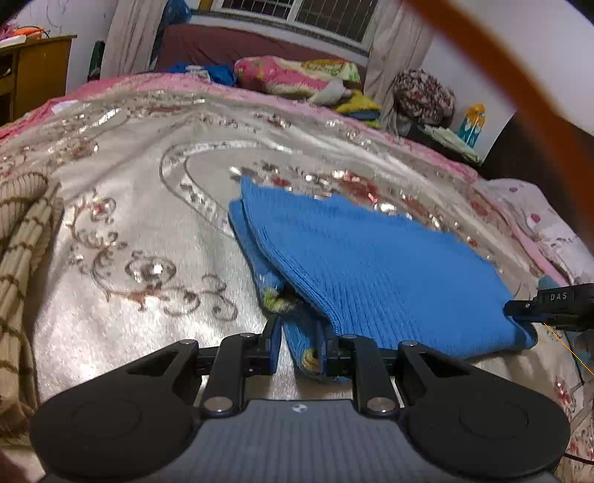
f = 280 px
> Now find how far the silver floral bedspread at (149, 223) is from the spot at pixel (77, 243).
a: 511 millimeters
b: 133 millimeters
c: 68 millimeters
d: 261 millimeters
c
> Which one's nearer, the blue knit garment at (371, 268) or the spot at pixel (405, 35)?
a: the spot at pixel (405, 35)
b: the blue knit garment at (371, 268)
b
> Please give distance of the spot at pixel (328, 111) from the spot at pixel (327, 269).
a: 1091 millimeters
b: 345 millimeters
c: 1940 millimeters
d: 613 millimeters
a
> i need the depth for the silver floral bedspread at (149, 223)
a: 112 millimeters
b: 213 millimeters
b
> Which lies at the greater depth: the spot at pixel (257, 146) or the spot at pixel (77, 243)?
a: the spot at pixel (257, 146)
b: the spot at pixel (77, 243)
a
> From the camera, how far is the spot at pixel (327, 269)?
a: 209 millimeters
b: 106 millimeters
a
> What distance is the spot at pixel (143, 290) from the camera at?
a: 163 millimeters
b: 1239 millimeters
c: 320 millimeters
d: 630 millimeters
a
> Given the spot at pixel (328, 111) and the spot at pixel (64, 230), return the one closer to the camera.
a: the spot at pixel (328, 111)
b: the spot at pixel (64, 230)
b
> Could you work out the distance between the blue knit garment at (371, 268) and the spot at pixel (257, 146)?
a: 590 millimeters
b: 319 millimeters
b
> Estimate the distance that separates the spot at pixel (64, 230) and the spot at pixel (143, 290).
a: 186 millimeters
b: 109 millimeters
b
